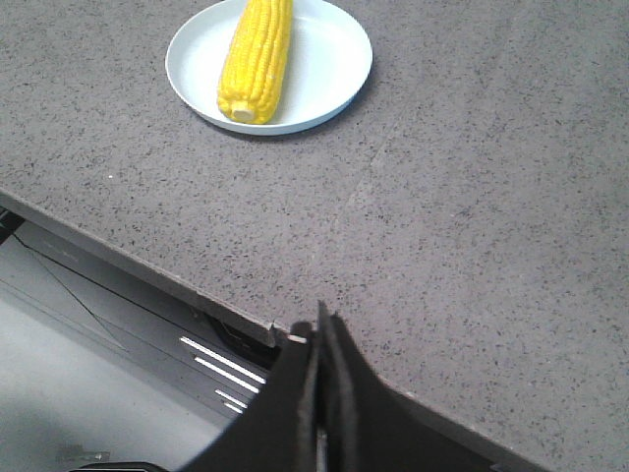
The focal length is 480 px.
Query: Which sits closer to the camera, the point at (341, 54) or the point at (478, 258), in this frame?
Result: The point at (478, 258) is the nearer one.
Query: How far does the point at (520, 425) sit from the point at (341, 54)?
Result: 0.343 m
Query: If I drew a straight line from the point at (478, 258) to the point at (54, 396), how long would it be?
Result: Roughly 1.098 m.
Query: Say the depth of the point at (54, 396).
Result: Roughly 1.108 m.
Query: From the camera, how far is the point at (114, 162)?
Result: 0.395 m, roughly.
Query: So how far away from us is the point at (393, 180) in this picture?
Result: I'd estimate 0.386 m.
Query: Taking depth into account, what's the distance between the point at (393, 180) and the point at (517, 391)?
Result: I'd say 0.174 m.
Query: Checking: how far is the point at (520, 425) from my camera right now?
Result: 0.285 m or so.
